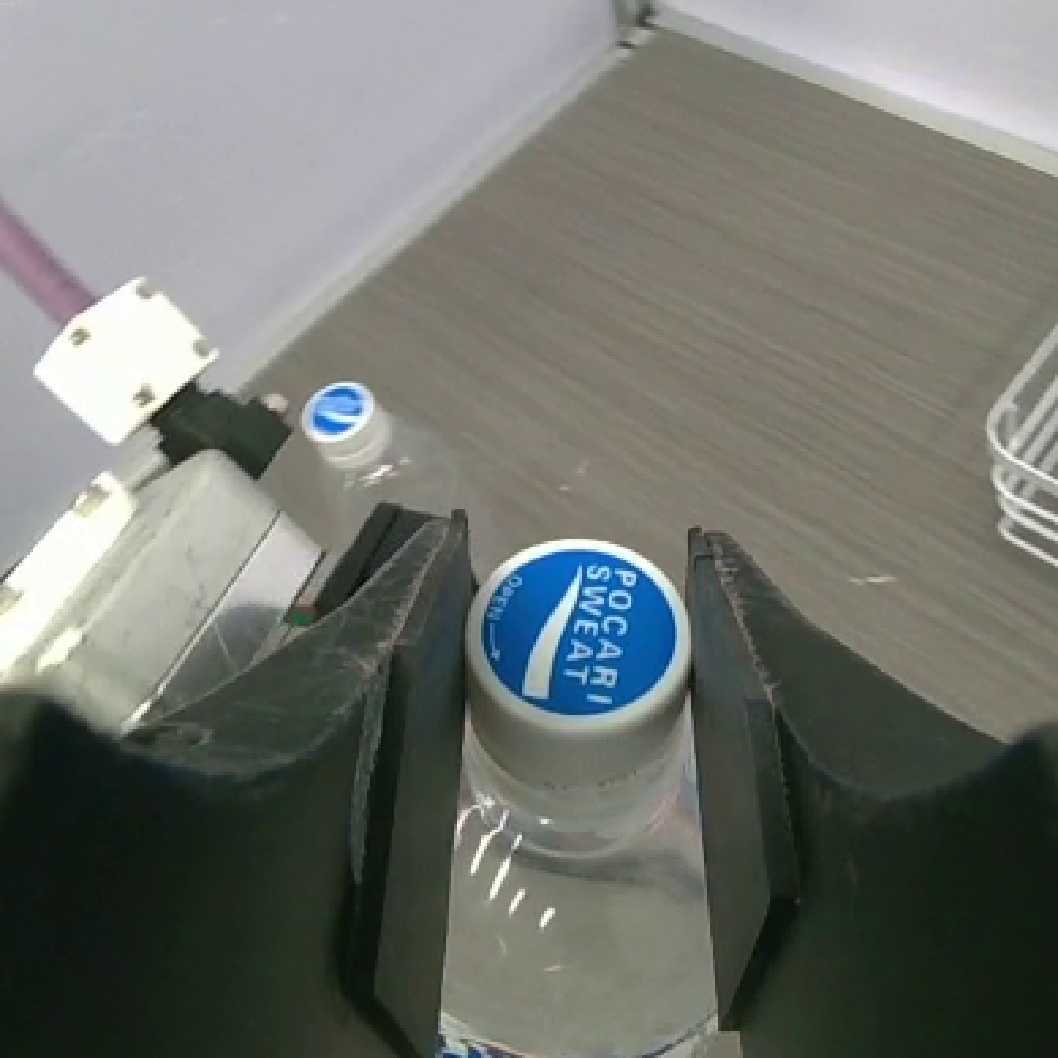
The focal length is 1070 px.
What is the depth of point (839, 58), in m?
0.833
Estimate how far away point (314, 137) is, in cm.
77.5
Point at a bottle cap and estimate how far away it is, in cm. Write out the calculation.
Position in the image: (577, 629)
Opposite edges: (577, 539), (577, 784)
Span in pixels = 784 - 539 = 245 px
True span ≈ 3.1 cm
Distance from the camera = focal length · true span / span in pixels = 1070 · 3.1 / 245 = 13.5 cm
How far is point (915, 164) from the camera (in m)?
0.752
